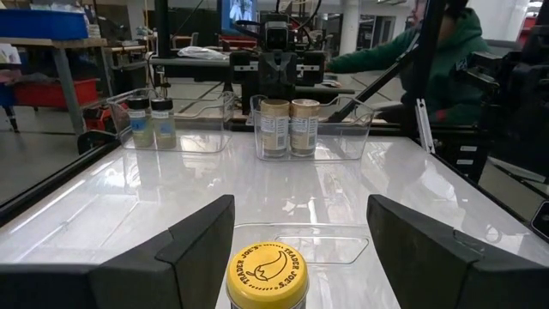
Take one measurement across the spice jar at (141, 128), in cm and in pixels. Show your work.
Real span ≈ 11.3 cm
Opposite edges: (137, 96), (144, 147)
Span in the image = √((144 - 137)² + (147 - 96)²) = 51 px
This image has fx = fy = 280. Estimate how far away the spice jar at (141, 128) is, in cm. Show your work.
Depth = focal length · real span / span in the image = 280 · 11.3 / 51 = 62.0 cm
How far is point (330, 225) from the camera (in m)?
0.395
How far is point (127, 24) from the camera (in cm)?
400.7
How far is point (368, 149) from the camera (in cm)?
66.5
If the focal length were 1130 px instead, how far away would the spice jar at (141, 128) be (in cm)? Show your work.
Depth = focal length · real span / span in the image = 1130 · 11.3 / 51 = 250.4 cm
